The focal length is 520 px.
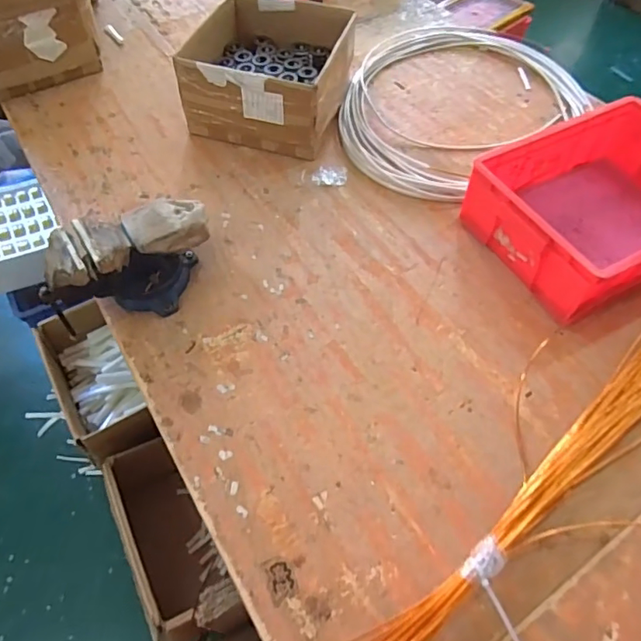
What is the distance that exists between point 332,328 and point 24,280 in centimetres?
92.6

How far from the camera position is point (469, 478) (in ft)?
2.51

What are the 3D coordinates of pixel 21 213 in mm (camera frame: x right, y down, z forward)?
(-818, -292, 1374)

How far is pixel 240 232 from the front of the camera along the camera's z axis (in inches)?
39.41

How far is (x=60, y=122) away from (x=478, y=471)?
3.764 feet

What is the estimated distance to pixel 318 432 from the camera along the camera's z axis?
2.603ft

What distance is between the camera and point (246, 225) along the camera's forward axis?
1.01 meters

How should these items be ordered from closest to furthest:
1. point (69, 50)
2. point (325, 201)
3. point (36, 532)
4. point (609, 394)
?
point (609, 394), point (325, 201), point (69, 50), point (36, 532)

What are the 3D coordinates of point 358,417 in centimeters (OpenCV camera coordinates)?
(5.7, 14.4, 80.7)

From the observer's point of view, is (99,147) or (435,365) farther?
(99,147)

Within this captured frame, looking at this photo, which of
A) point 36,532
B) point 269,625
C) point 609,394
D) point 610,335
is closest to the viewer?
point 269,625

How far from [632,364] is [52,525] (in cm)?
138.7

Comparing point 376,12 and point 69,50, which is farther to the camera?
point 376,12

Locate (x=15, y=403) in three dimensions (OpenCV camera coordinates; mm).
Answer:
(-894, 241, 1514)

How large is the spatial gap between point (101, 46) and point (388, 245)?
0.98 meters

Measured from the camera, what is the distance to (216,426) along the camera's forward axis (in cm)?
78.8

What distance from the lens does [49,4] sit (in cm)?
110.7

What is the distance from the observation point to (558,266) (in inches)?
33.58

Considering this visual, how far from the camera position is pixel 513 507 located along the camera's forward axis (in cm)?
74.4

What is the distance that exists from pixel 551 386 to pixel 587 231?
1.196ft

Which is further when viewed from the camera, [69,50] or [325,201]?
[69,50]

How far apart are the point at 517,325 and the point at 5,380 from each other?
1.44 meters

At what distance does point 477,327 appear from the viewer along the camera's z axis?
0.91 metres
